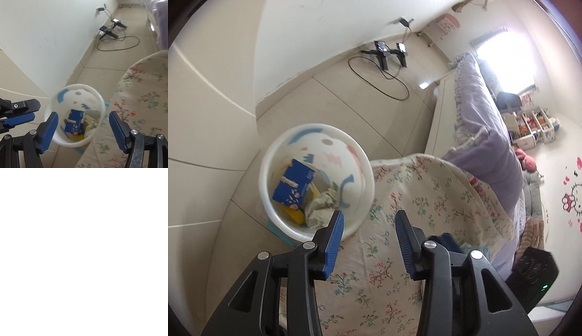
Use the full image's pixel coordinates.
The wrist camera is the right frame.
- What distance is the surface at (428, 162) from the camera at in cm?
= 34.4
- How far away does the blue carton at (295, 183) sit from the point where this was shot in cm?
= 29.1
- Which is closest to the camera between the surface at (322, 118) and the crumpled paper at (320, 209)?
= crumpled paper at (320, 209)
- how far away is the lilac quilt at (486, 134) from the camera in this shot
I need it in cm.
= 30.6
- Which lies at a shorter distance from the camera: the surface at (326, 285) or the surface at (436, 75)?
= surface at (326, 285)
